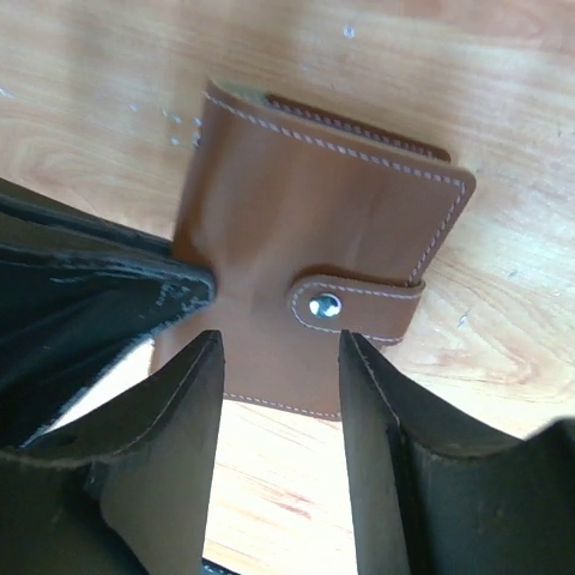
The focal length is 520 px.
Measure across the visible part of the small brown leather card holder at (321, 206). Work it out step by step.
Real size ≈ 7.7 cm
Opposite edges: (178, 223), (419, 300)
Apparent size = sqrt((419 - 178)^2 + (300 - 223)^2) = 253 px
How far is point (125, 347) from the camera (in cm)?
14.8
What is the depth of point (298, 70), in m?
0.157
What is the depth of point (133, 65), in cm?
16.9
